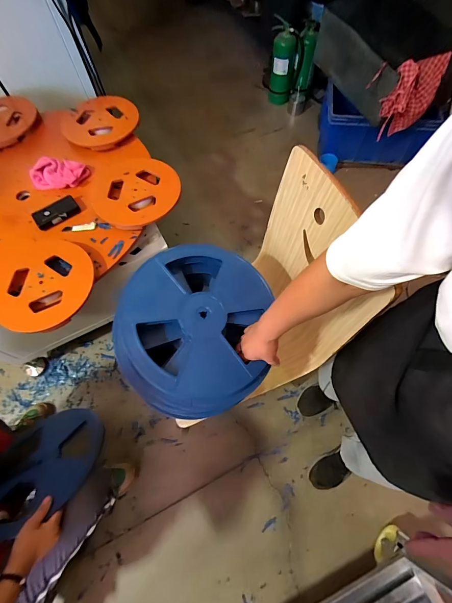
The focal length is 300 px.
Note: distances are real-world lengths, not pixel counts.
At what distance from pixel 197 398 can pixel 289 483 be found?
676mm

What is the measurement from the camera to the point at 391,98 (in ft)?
3.85

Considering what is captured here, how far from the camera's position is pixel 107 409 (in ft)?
3.73

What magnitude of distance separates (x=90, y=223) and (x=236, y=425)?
852 millimetres

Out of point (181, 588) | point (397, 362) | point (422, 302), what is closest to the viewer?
point (422, 302)

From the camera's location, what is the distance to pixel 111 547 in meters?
0.96

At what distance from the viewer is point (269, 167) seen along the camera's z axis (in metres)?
1.64

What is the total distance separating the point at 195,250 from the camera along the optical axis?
656mm

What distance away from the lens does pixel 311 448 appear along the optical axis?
3.503 ft

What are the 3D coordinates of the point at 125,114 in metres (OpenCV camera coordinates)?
(-0.361, -0.669, 1.079)

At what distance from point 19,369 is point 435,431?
1.35 meters

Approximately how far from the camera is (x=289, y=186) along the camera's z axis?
0.65 m

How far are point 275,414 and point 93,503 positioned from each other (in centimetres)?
65.6

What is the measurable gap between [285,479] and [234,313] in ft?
2.38

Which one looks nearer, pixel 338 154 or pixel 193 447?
pixel 193 447

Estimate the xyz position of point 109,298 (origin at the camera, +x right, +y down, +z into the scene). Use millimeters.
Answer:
(-409, -10, 1059)

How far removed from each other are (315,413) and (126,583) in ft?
2.60

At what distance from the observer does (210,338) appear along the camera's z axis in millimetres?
597

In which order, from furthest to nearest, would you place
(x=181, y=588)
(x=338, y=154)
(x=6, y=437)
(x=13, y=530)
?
(x=338, y=154), (x=181, y=588), (x=6, y=437), (x=13, y=530)

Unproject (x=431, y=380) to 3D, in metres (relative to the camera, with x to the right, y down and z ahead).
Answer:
(0.298, 0.114, 0.438)

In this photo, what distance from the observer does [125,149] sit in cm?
99.2

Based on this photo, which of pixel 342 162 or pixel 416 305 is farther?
pixel 342 162

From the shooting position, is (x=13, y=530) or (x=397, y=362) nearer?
(x=397, y=362)
